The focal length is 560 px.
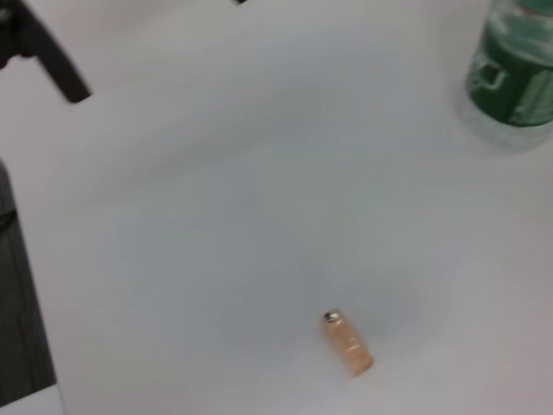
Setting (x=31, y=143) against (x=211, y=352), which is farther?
(x=31, y=143)

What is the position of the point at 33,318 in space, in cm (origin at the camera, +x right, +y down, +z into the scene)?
(-48.9, 22.4, 114.6)

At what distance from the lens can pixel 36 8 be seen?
1.407 ft

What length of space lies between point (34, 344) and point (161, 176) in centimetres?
91.6

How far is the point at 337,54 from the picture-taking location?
0.387 m

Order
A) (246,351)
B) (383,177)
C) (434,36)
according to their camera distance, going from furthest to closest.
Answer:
(434,36)
(383,177)
(246,351)

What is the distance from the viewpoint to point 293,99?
37.3 centimetres

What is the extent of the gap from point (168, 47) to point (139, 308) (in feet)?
0.626

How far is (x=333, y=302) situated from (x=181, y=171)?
127 mm

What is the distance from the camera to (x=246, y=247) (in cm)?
32.8

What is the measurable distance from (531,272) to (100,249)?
247 mm

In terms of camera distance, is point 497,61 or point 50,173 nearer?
point 497,61

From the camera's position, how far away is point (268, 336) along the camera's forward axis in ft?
0.999

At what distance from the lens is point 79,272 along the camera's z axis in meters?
0.330

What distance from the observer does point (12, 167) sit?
0.366 m

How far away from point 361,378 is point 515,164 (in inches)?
6.29

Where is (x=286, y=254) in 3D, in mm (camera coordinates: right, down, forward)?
(6, 27, 325)

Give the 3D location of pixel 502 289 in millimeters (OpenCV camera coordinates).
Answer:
(124, 45, 306)

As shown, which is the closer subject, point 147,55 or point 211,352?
point 211,352

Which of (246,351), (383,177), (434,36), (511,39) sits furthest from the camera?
(434,36)

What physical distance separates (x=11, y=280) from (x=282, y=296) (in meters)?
1.040

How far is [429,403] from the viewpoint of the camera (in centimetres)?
28.3

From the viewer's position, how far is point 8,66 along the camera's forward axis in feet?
1.328
